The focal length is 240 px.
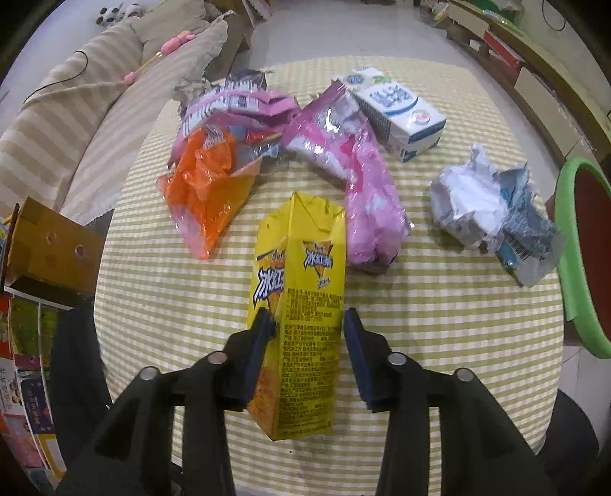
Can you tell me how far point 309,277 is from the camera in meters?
0.115

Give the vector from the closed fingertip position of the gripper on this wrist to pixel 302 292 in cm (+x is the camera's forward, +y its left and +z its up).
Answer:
(-1.7, 0.3, 2.0)

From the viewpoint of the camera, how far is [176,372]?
71 millimetres

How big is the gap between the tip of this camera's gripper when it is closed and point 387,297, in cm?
6.1

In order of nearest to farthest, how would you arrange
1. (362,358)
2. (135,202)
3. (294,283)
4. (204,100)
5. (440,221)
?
1. (362,358)
2. (294,283)
3. (440,221)
4. (204,100)
5. (135,202)

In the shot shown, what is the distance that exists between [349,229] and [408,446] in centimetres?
11.8

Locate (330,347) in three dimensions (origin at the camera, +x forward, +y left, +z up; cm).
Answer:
(11.6, -1.3, -4.7)

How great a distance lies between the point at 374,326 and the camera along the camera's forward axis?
5.91 inches

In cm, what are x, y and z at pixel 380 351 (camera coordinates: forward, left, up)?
(8.3, -2.9, -3.7)

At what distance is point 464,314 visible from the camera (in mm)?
138

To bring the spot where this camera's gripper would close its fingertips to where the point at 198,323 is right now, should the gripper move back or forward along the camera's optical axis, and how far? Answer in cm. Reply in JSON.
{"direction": "forward", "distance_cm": 4.6}

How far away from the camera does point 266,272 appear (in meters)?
0.128

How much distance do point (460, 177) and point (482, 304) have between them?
0.093m

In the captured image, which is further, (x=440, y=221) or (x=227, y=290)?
(x=227, y=290)

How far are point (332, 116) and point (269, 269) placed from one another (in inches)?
5.19

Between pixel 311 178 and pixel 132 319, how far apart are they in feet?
0.745

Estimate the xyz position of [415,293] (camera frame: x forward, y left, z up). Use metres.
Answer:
(0.150, -0.077, -0.026)

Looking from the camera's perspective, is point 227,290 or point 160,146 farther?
point 160,146

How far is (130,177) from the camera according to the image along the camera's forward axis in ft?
0.858

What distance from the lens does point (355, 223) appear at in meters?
0.139

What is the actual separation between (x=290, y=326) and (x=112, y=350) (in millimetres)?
238

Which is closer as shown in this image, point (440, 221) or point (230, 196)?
point (440, 221)

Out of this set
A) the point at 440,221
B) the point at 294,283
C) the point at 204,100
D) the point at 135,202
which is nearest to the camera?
the point at 294,283

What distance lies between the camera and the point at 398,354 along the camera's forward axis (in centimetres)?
7.8

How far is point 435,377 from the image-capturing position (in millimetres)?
67

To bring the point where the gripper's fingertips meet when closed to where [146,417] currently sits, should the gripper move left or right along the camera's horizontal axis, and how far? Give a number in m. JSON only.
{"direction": "left", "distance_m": 0.047}

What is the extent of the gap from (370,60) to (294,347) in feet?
1.188
